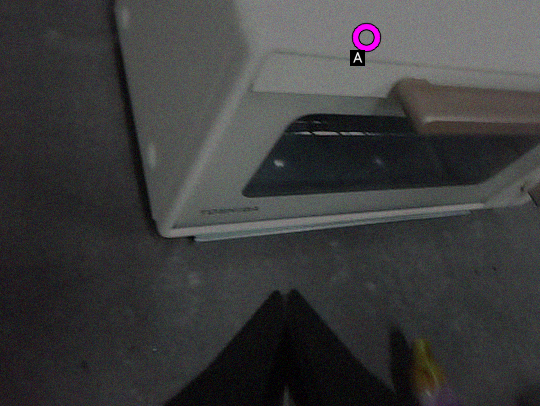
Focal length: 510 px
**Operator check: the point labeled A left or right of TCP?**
Right.

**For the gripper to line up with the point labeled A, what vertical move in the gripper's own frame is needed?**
5.2 cm up.

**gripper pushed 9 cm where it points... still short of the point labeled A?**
Yes.

